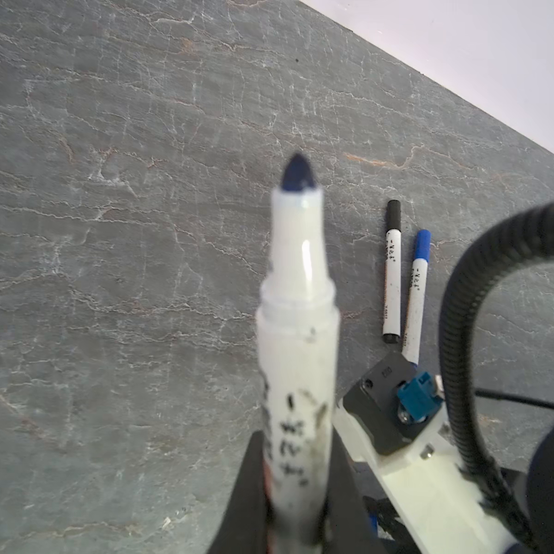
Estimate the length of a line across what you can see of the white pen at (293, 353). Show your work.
Physical span ≈ 1.3 cm
Edge pixels: (258, 353), (336, 353)
Span in the image = 336 - 258 = 78 px
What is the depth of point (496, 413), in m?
0.29
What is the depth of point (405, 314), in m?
0.29
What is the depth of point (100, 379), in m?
0.20
